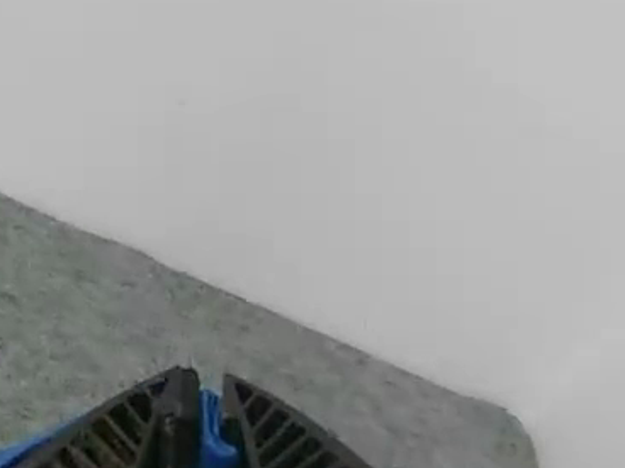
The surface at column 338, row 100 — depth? 22in.
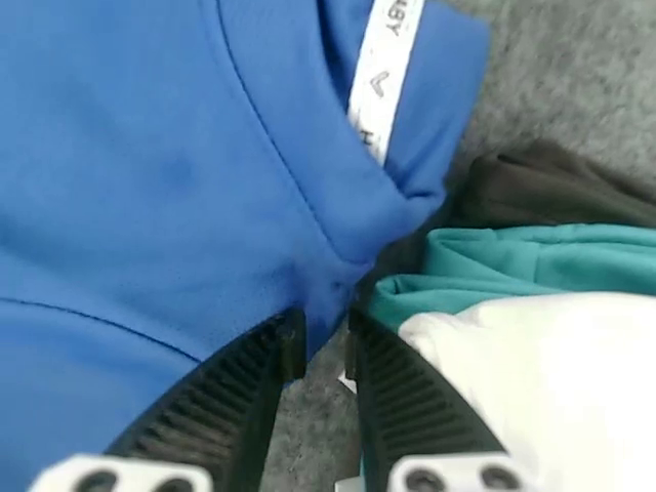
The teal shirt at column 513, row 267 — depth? 5in.
